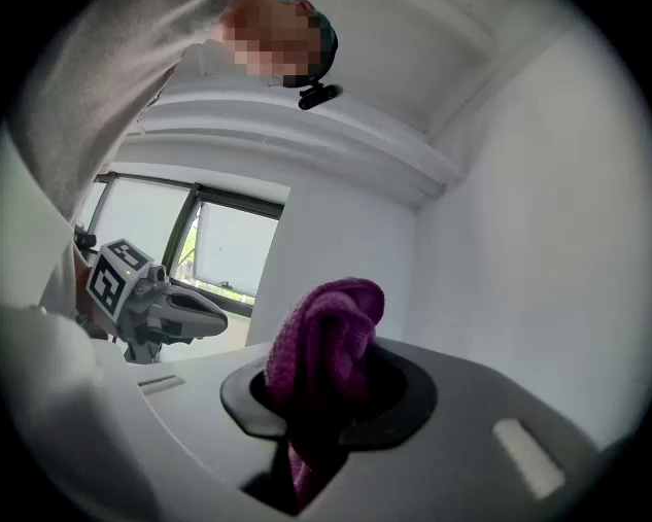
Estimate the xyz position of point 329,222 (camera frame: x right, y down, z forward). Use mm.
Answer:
(21, -260, 1036)

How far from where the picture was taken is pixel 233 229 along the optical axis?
1.26m

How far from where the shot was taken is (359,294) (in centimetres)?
10.1

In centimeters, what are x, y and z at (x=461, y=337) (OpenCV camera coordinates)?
(68.9, 39.2, 59.0)

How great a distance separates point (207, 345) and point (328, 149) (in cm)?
179.1

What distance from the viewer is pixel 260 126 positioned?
2.593 feet

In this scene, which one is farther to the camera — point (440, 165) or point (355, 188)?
point (355, 188)

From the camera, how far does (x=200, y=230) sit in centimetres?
121.5

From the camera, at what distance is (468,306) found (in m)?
0.61

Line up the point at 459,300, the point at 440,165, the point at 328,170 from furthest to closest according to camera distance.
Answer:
the point at 328,170
the point at 440,165
the point at 459,300

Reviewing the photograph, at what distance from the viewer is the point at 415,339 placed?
0.90 metres

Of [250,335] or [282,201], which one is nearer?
[250,335]

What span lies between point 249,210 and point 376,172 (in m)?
1.05

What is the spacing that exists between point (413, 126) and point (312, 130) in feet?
2.78

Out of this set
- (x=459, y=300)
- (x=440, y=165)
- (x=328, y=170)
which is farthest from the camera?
(x=328, y=170)

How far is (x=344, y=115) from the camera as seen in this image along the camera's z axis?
0.69 m

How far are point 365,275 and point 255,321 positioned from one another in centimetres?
74.9

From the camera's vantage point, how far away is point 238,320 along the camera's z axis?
1.12m

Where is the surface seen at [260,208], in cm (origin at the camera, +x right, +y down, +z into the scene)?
(-54.6, -43.3, 119.0)

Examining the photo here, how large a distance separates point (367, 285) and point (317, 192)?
1090 millimetres

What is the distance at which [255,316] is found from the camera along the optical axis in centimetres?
84.2

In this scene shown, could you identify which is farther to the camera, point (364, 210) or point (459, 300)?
point (364, 210)

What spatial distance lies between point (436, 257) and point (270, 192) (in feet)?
4.22
